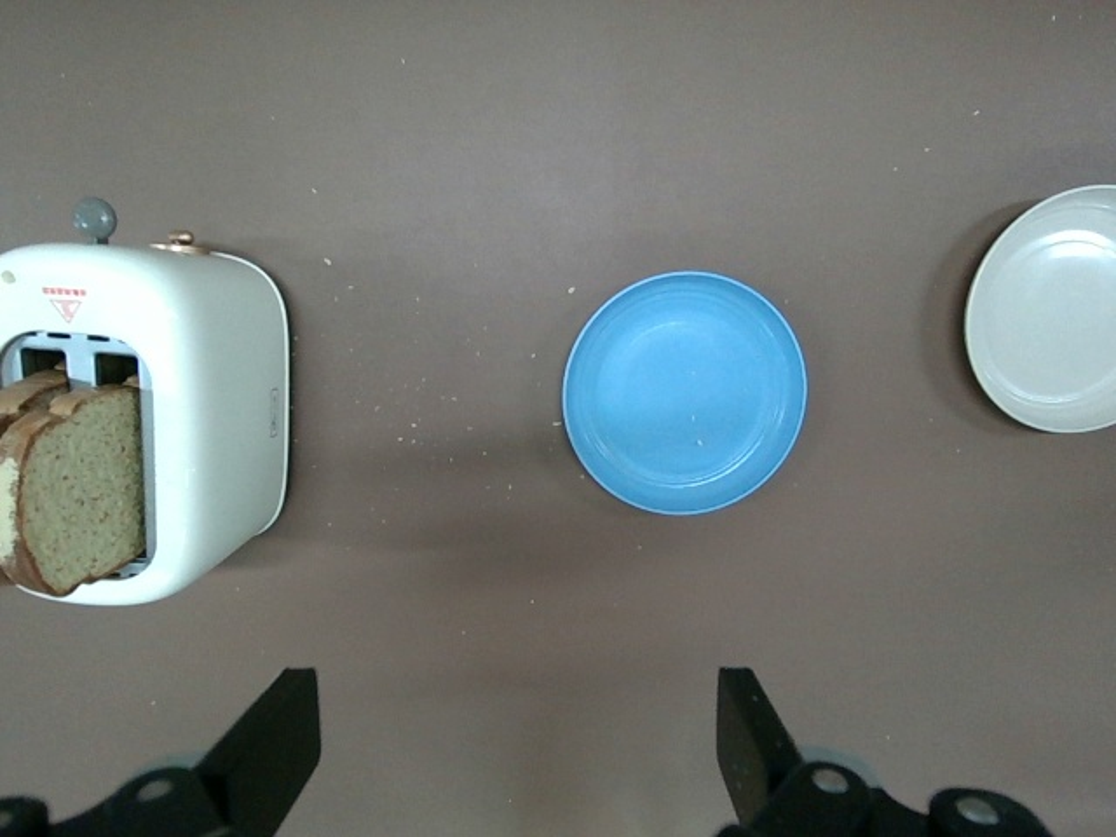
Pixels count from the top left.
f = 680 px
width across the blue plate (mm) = 198
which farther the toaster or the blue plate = blue plate
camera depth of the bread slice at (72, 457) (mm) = 363
